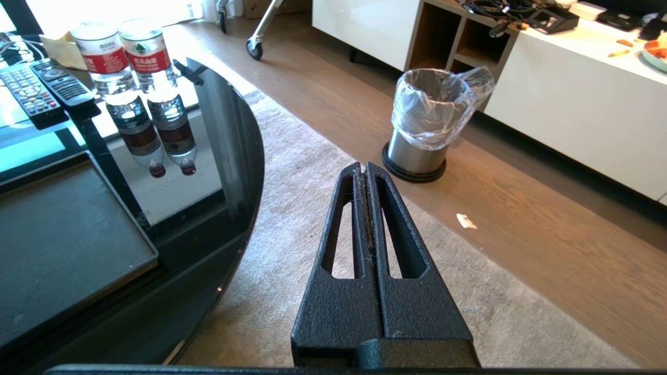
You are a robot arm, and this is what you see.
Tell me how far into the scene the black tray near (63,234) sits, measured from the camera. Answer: About 0.390 m.
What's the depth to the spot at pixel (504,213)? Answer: Maybe 1.067 m.
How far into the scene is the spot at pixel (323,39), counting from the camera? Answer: The camera is 1.849 m from the spot at pixel (323,39).
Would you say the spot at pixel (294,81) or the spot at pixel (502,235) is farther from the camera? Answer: The spot at pixel (294,81) lies farther out.
